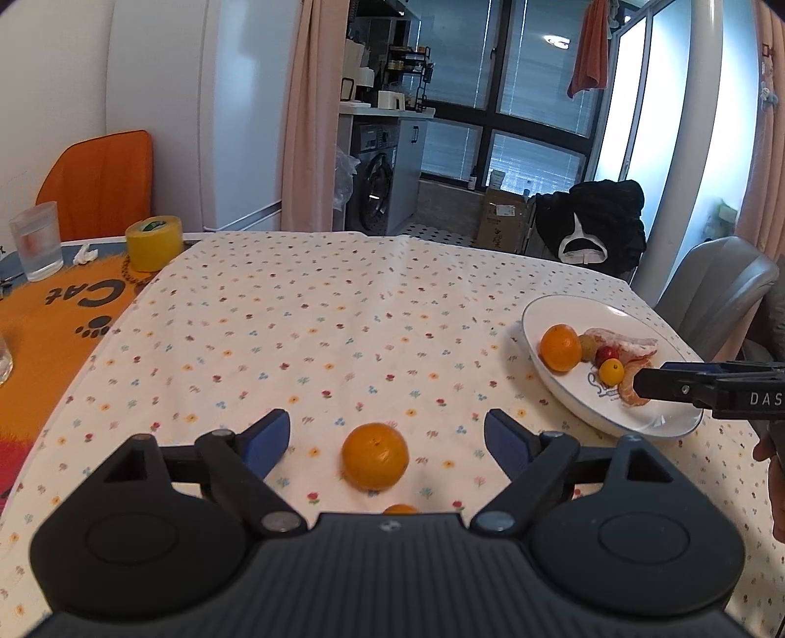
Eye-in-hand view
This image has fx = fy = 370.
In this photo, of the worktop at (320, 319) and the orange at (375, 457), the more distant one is the worktop.
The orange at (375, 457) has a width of 0.039 metres.
